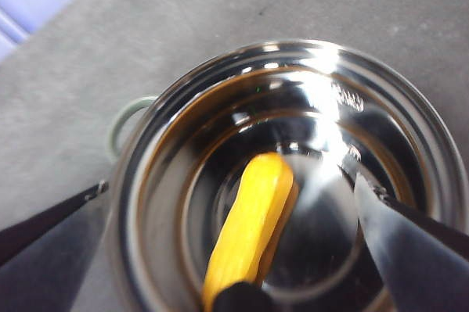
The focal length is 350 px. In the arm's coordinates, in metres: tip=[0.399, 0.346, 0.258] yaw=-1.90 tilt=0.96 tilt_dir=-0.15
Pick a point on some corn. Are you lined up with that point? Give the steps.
Corn: pixel (250, 223)
Going straight down, the gripper lands at: (289, 276)
Offset right in the picture ≈ -0.023 m
Offset up in the picture ≈ 0.033 m
Picture right, in the arm's axes = (cos(yaw), sin(yaw)) = (cos(-1.90), sin(-1.90)) = (-0.323, -0.946)
Picture up, in the arm's axes = (-sin(yaw), cos(yaw)) = (0.946, -0.323)
Move = offset right × picture right + offset up × picture up = -0.023 × (-0.323, -0.946) + 0.033 × (0.946, -0.323) = (0.039, 0.011) m
New position = tip + move = (0.399, 0.346) + (0.039, 0.011) = (0.438, 0.357) m
Distance to move = √(0.039² + 0.011²) = 0.041 m
Lined up (within 0.02 m)? 0.041 ≥ 0.02, so no
